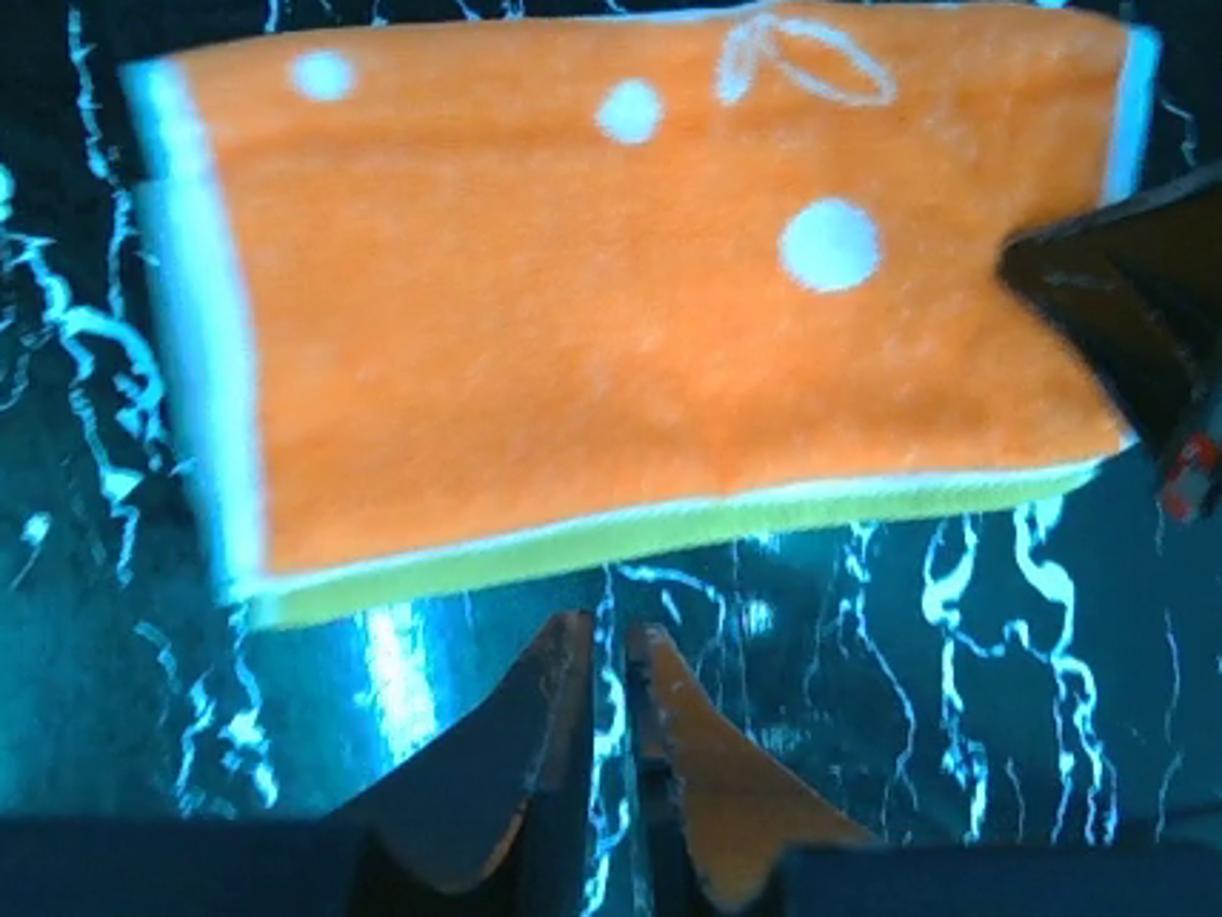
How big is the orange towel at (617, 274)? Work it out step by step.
Actual span ≈ 24.4 cm
Opposite edges: (164, 350), (1130, 189)
Apparent span = √((1130 - 164)² + (350 - 189)²) = 979 px
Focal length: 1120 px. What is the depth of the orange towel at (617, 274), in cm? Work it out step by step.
Distance from the camera = focal length · actual span / apparent span = 1120 · 24.4 / 979 = 27.9 cm
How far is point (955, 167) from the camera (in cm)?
28.6
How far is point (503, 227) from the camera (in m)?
0.264
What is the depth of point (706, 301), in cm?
28.5
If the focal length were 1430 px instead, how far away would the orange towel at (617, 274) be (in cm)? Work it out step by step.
Distance from the camera = focal length · actual span / apparent span = 1430 · 24.4 / 979 = 35.6 cm
